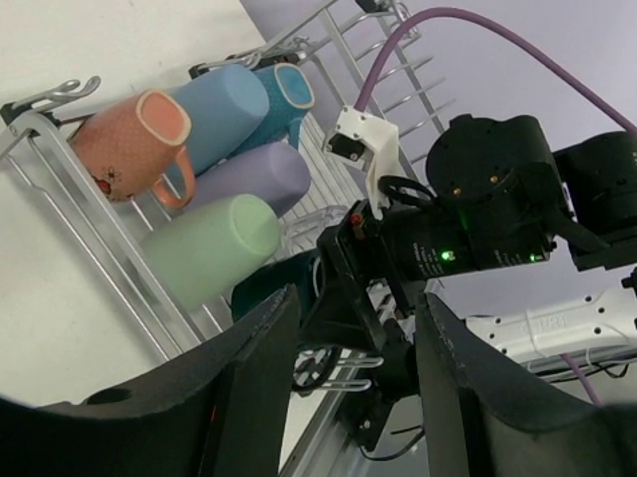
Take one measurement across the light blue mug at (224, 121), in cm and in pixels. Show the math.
Real span ≈ 6.6 cm
Endpoints: (201, 76), (238, 146)
Span in pixels = √((238 − 201)² + (146 − 76)²) = 79 px
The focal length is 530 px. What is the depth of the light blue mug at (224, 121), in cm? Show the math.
Depth = focal length × real span / span in pixels = 530 × 6.6 / 79 = 44.3 cm
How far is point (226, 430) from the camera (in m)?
0.080
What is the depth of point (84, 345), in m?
0.416
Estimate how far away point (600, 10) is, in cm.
67.4
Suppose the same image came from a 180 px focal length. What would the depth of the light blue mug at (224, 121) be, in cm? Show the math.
Depth = focal length × real span / span in pixels = 180 × 6.6 / 79 = 15.0 cm
